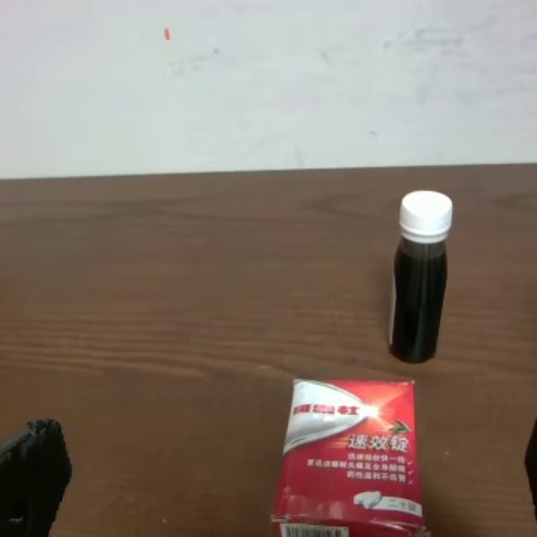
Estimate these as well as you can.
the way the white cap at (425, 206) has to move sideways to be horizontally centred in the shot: left.
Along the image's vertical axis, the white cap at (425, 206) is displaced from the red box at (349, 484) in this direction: up.
